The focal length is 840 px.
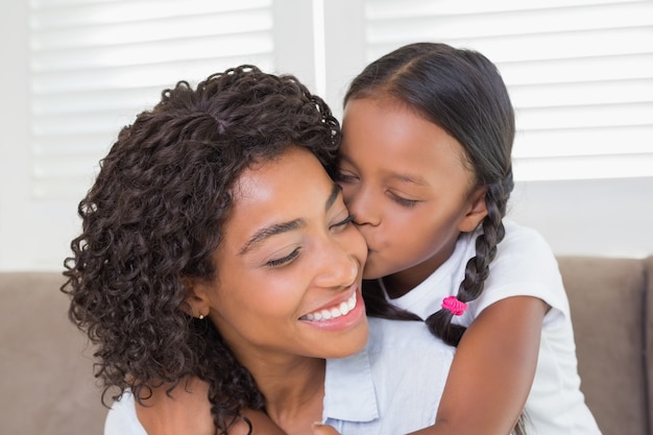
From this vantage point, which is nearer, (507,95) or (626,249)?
(507,95)

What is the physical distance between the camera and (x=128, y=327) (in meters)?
1.38

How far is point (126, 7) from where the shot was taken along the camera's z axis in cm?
279

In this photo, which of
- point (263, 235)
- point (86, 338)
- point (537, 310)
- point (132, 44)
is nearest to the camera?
point (263, 235)

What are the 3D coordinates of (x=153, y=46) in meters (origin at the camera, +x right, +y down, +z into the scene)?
(-0.57, -0.57, 2.77)

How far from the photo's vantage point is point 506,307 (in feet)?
5.12

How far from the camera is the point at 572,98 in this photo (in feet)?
7.98

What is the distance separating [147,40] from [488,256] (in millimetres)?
1608

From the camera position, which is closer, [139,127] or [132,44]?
[139,127]

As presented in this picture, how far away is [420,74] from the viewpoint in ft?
5.07

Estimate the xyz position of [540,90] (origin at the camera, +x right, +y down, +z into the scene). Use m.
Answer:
(0.63, -0.37, 2.45)

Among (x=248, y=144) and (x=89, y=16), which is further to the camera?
(x=89, y=16)

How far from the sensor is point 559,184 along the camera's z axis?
246cm

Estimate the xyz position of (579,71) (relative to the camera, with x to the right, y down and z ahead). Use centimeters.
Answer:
(73, -42, 242)

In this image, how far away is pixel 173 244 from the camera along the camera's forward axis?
132cm

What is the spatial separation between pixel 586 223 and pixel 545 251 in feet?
2.68

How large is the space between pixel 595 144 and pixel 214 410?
1492mm

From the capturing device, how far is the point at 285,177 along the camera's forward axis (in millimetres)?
1306

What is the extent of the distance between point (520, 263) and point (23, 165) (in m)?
1.98

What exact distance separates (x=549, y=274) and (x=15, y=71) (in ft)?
6.87

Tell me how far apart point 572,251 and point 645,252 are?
21 centimetres

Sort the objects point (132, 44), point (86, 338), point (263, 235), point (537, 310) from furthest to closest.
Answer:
1. point (132, 44)
2. point (86, 338)
3. point (537, 310)
4. point (263, 235)

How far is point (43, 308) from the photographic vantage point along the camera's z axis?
2260 mm
